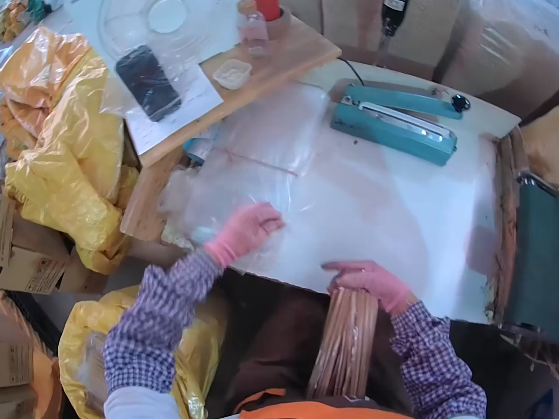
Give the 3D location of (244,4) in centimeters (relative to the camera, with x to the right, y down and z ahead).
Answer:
(-6.9, -40.3, 42.1)

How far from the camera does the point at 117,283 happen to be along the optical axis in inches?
40.84

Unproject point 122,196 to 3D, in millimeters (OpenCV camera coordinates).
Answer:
(-439, -34, 674)

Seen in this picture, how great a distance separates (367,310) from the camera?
15.71 inches

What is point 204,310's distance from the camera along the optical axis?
1077 mm

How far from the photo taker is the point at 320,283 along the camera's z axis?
538 mm

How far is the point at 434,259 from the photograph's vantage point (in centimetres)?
54.3

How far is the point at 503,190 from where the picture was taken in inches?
21.56

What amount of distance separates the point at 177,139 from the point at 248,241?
0.266m

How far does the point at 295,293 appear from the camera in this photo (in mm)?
590

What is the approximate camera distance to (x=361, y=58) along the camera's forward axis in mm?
905

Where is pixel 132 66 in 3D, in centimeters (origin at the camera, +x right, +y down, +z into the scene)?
(-27.8, -26.9, 40.9)

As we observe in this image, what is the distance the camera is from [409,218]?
551 mm

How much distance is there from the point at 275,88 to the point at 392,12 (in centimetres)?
38.2

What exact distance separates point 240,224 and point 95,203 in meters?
0.408

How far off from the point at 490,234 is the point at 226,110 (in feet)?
2.266

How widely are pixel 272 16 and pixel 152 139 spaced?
1.257 ft

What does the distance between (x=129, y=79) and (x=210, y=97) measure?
0.178 metres
